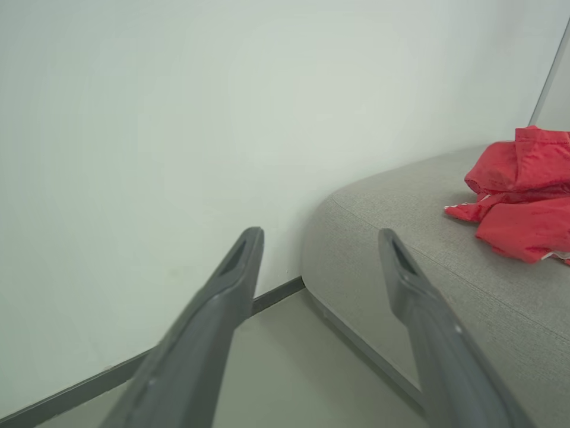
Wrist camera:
[request] Is it the point at (x=290, y=160) or the point at (x=508, y=122) that's farther from the camera?
[reply] The point at (x=508, y=122)
[request] If I'm looking through this camera, how far away is the point at (x=379, y=70)? Use inches.
[reply] 23.9 inches
[request] Along the viewing direction, how far away is the point at (x=95, y=242)? Use inches.
[reply] 17.7 inches
[request] Need to know if the point at (x=388, y=197) is further from the camera than the point at (x=471, y=32).
[reply] No
[request] distance the point at (x=388, y=197) and the point at (x=95, y=242)
Use inches.
[reply] 19.4 inches
[request] distance from camera to the point at (x=284, y=144)? Use inches.
[reply] 22.2 inches
